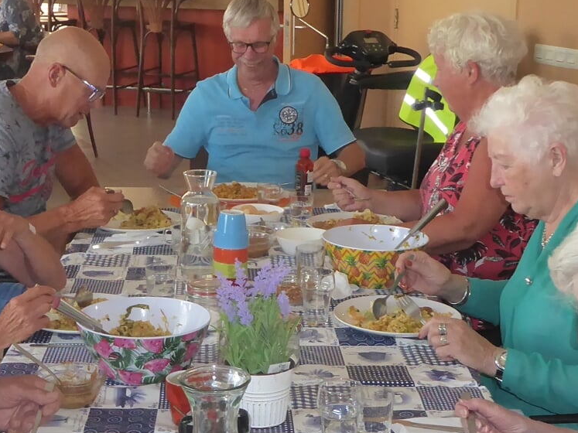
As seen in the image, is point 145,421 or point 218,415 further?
point 145,421

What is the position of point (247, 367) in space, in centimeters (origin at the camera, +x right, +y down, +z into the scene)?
(-7, 26, 177)

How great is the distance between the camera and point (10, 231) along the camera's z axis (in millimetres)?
2494

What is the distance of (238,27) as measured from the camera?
382 cm

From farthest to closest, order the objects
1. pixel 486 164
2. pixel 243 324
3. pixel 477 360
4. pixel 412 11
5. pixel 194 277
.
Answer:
pixel 412 11 → pixel 486 164 → pixel 194 277 → pixel 477 360 → pixel 243 324

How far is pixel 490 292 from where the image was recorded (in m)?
2.76

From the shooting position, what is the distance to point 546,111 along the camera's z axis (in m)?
2.43

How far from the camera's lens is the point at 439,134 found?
16.9 feet

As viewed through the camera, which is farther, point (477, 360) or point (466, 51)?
point (466, 51)

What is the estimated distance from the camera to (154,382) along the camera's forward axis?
1970 millimetres

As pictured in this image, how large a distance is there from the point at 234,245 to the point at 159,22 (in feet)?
23.6

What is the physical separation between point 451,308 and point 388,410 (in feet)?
2.60

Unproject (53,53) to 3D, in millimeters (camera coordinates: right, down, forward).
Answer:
(-748, -516, 3180)

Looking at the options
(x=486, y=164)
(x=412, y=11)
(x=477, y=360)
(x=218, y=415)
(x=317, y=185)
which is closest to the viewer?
(x=218, y=415)

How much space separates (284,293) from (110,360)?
1.43 feet

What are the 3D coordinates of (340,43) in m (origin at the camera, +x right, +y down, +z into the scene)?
(0.31, -1.04, 6.12)

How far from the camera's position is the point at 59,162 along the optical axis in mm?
3549

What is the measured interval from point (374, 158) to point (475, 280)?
2.75 metres

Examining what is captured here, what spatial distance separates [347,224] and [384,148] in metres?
2.60

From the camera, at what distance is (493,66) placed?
3439 millimetres

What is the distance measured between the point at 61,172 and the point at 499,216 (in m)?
1.53

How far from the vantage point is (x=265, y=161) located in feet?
13.0

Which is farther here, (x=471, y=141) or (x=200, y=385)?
(x=471, y=141)
